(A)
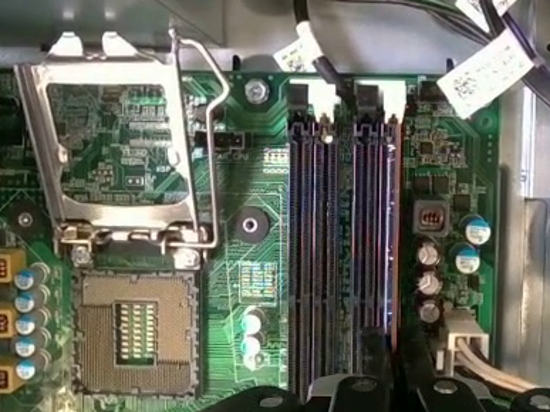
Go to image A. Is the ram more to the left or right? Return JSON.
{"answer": "right"}
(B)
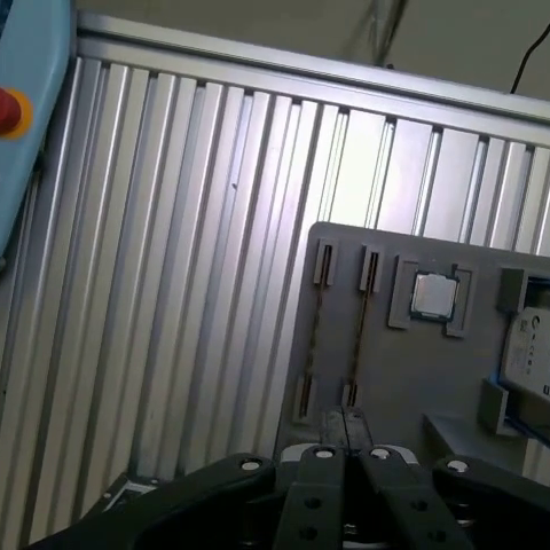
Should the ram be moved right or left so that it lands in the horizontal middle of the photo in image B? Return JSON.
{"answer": "left"}
